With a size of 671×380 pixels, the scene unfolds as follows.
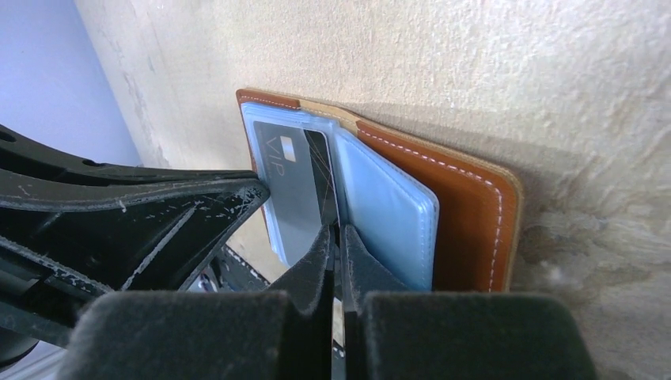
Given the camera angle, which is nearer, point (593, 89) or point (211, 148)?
point (593, 89)

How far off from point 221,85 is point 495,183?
176 mm

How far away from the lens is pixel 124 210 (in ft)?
0.477

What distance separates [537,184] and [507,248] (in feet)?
0.059

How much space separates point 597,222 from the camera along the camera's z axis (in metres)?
0.075

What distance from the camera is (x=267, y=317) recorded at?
0.033m

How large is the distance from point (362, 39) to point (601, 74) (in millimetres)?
65

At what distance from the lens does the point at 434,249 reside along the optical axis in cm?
11.0

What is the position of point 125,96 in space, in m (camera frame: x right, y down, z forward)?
(-0.311, -0.143, 0.489)

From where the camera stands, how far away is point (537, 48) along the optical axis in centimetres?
7.1

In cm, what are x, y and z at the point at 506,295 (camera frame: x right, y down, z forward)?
(1.6, 1.0, 3.4)

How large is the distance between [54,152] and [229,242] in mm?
197

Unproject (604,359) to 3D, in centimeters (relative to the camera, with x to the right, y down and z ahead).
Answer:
(6.7, 4.1, 8.6)

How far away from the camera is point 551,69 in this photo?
70 mm

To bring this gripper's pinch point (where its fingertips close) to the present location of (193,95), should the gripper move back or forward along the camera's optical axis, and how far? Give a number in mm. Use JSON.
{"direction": "forward", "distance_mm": 104}

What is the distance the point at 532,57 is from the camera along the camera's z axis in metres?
0.072

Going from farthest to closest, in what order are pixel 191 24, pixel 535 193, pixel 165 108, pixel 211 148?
pixel 165 108, pixel 211 148, pixel 191 24, pixel 535 193

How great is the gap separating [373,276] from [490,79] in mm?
56

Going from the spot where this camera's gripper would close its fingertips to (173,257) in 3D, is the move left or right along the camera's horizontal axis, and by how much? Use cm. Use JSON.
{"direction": "left", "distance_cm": 7.9}

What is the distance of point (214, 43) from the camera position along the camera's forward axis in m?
0.190

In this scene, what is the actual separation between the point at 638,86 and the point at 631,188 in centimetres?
2.0

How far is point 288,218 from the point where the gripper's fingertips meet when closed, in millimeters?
39

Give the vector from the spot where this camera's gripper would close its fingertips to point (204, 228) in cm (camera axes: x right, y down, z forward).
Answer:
(-6.6, 0.1, 1.8)

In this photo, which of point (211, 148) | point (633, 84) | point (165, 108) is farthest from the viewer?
point (165, 108)

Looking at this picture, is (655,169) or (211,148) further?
(211,148)

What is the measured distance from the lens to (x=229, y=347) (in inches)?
1.21
